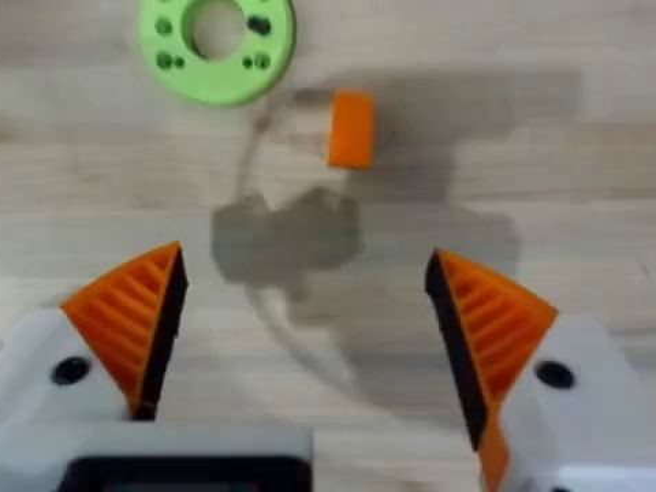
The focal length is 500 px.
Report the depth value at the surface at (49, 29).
30.1 cm

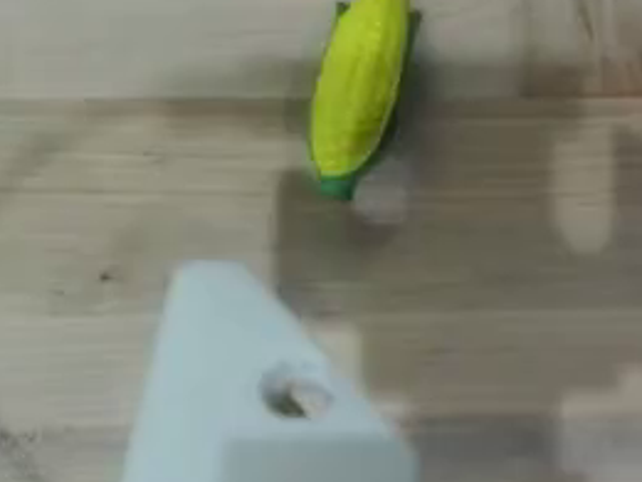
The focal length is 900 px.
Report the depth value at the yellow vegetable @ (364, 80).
34.1 cm

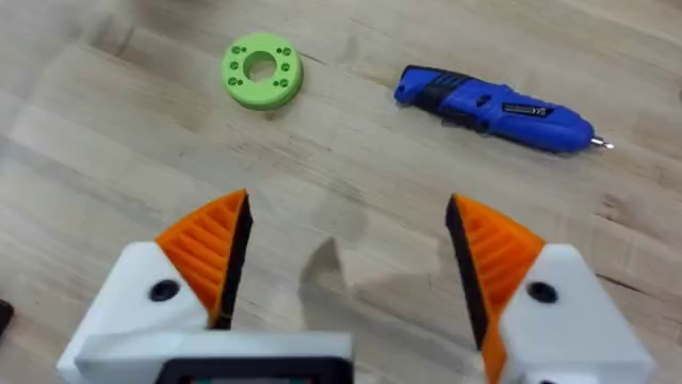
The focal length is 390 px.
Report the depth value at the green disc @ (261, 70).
44.9 cm

